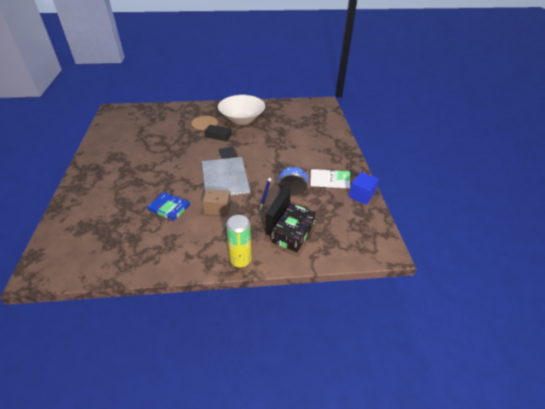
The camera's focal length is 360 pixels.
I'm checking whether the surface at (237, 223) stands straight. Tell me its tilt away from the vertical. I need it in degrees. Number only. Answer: 90
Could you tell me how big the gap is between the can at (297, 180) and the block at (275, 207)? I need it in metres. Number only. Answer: 0.050
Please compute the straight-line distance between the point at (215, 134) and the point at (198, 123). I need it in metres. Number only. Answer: 0.130
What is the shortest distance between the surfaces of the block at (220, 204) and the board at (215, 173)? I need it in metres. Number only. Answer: 0.008
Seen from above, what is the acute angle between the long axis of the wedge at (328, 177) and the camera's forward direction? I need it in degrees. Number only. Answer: 86
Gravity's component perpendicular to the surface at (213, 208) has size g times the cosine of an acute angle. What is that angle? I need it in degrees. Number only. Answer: 90
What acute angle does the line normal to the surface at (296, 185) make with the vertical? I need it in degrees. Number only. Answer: 90
